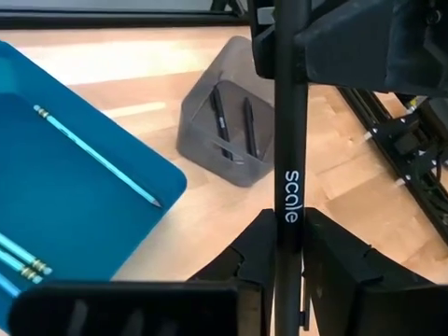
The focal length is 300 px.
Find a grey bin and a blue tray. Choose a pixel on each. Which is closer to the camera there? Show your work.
Grey bin: at (231, 76), depth: about 50.5 cm
Blue tray: at (32, 185), depth: about 31.7 cm
Compare the depths: 31.7 < 50.5
Closer: blue tray
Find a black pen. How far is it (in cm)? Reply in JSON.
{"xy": [215, 97], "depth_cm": 47.6}
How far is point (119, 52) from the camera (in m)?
0.45
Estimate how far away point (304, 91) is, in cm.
8.9
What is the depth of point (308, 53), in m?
0.08
